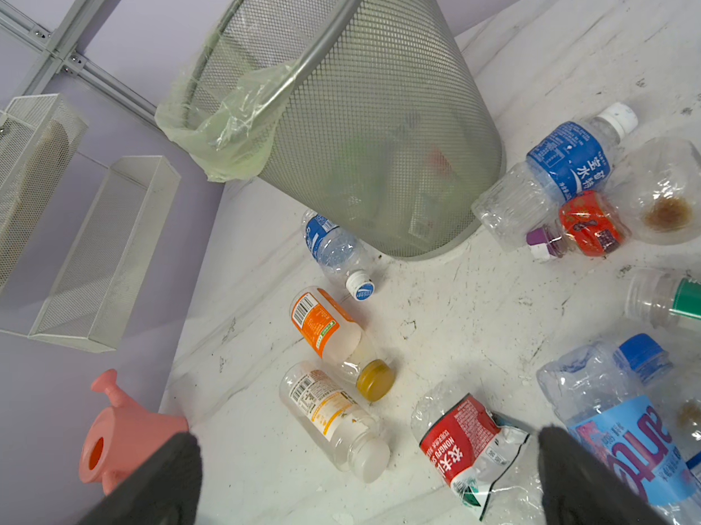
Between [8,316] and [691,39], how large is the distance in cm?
97.4

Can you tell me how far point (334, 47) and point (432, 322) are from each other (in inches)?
11.61

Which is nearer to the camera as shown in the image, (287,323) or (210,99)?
(210,99)

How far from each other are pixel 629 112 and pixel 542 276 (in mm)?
161

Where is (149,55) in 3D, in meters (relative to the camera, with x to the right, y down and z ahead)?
(-0.390, -0.379, 0.728)

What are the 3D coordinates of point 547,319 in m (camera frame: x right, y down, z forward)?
(0.186, 0.049, 0.357)

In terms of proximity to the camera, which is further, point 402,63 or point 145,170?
point 145,170

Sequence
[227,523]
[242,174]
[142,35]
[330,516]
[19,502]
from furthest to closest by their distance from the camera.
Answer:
1. [142,35]
2. [19,502]
3. [227,523]
4. [330,516]
5. [242,174]

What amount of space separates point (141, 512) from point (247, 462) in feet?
1.718

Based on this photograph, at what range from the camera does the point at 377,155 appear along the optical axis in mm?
315

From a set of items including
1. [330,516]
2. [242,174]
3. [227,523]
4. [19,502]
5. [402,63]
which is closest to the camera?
[402,63]

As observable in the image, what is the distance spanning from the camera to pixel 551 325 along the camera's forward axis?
353 millimetres

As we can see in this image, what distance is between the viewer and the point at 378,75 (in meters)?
0.267

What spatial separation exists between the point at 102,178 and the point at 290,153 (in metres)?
0.656

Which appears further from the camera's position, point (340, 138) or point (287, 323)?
point (287, 323)

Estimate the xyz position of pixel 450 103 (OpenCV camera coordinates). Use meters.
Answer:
(0.090, -0.134, 0.327)

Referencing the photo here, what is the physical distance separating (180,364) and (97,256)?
245 mm

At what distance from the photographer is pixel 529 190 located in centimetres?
34.9

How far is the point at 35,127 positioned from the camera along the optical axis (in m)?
0.639

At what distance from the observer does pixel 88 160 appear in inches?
29.59

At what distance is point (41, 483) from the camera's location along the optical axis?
2.134ft

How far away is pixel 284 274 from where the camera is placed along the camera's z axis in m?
0.652

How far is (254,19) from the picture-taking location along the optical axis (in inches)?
16.52
